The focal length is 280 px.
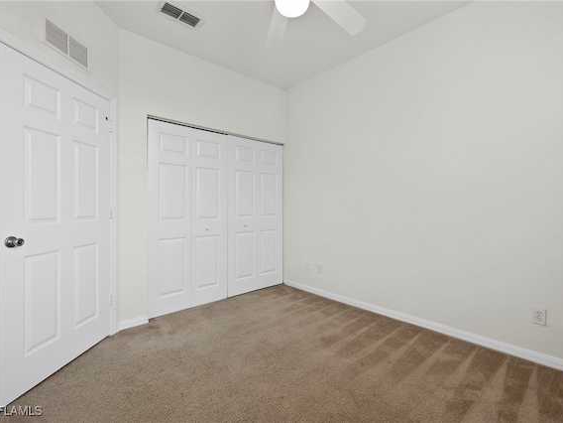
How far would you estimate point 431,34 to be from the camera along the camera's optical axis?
102 inches

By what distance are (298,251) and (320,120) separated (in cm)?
182

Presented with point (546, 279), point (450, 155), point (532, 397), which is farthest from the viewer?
point (450, 155)

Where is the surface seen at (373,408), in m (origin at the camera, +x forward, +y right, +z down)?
(1.62, 0.54, 1.15)

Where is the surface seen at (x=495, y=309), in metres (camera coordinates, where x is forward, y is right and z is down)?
(2.26, 1.78, 0.81)

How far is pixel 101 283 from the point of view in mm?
2499

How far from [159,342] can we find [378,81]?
11.1 feet

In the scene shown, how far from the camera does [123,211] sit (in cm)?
275

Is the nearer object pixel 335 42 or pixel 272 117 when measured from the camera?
pixel 335 42

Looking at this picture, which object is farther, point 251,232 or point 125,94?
point 251,232

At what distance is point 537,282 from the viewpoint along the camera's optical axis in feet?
6.74

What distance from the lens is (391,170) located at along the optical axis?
2.93 meters

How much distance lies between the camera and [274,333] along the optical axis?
262cm

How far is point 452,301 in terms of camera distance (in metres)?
2.50

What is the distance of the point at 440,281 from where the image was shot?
102 inches

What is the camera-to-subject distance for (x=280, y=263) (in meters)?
4.22

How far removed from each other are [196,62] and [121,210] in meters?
1.87

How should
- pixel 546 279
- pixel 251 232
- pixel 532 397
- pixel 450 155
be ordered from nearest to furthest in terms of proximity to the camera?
pixel 532 397 < pixel 546 279 < pixel 450 155 < pixel 251 232

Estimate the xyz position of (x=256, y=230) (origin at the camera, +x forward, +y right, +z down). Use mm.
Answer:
(3928, -347, 271)

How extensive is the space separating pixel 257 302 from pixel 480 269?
2.37 metres

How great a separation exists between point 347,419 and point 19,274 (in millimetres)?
2139

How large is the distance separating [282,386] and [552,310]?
2.05 m
